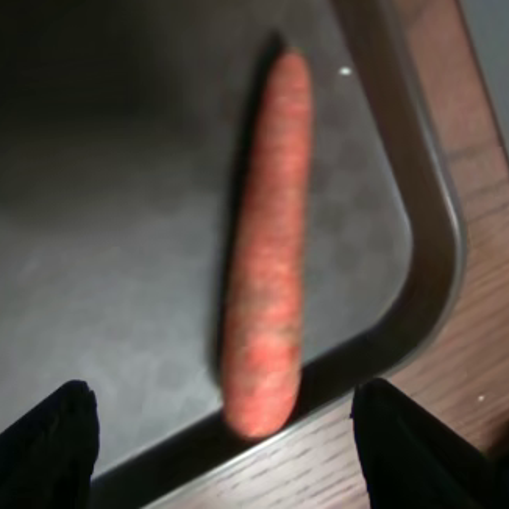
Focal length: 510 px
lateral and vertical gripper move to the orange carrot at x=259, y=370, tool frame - Right: 1cm; down: 4cm
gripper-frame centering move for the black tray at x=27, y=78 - Left: 6cm; up: 4cm
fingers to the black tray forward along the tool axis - 9cm
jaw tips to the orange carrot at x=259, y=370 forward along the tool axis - 6cm
